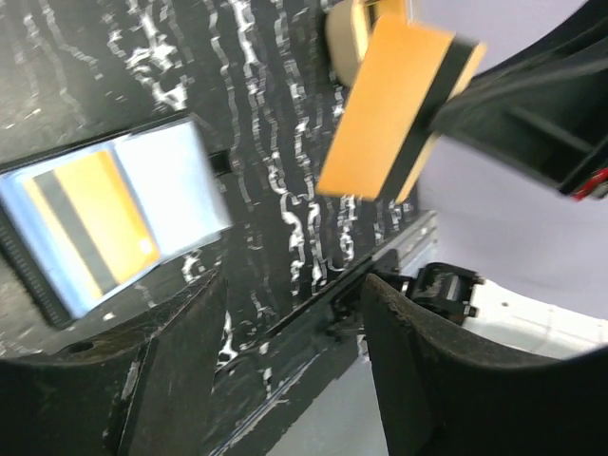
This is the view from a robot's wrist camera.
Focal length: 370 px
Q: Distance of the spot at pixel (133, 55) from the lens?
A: 26.4 cm
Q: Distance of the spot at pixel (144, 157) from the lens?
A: 26.2 cm
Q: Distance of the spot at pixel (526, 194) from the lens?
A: 64.8 cm
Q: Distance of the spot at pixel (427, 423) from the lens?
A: 7.1 cm
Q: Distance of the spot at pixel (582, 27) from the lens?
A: 17.1 cm
